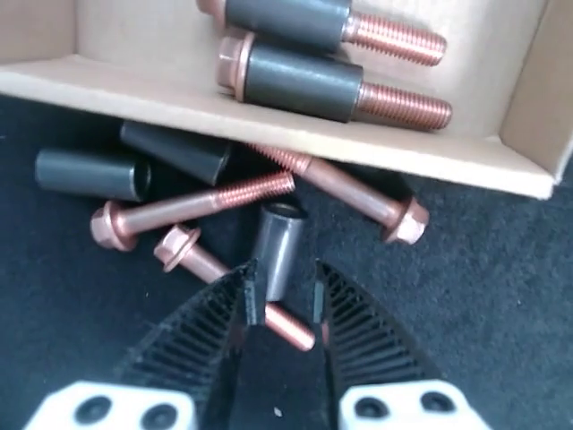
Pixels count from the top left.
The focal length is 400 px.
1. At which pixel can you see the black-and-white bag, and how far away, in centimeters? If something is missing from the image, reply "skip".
skip
2. What's the depth of the surface at (399, 191) in this frame (centimeters)? Just the number.
15.4
3. Is distance camera to the surface at (174, 267) smaller than 40 cm?
yes
4. Give a pixel on the cardboard box, and its distance along the optical axis in centimeters. If something is missing from the image, reply "skip".
(269, 117), 11.4 cm
